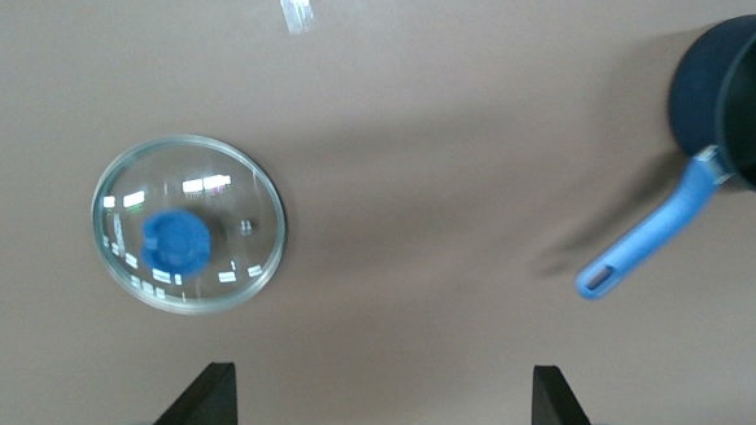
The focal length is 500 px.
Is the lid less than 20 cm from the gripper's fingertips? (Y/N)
N
